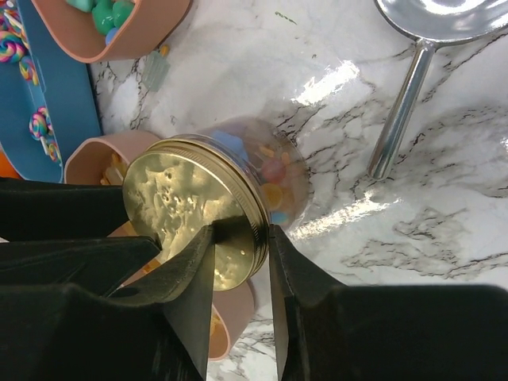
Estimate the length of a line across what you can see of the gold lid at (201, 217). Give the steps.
Physical size ≈ 7.7 cm
Endpoints: (147, 151), (250, 276)
Size in the image = √((250 − 147)² + (276 − 151)²) = 162 px
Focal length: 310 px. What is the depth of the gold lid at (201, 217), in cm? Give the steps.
Depth = focal length × physical size / size in the image = 310 × 7.7 / 162 = 14.7 cm
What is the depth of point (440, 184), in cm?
15.4
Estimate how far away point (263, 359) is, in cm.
28.1
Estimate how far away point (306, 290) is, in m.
0.076
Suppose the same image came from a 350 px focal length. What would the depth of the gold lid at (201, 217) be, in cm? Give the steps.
Depth = focal length × physical size / size in the image = 350 × 7.7 / 162 = 16.6 cm
